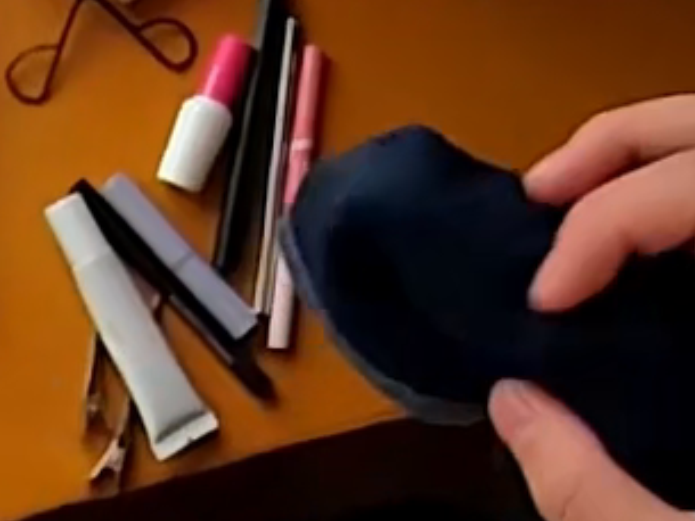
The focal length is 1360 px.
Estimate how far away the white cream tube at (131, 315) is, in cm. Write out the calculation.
Opposite edges: (64, 195), (189, 446)
Real size ≈ 11.8 cm
Size in the image = √((189 - 64)² + (446 - 195)²) = 280 px
Distance = focal length · real size / size in the image = 1360 · 11.8 / 280 = 57.3 cm
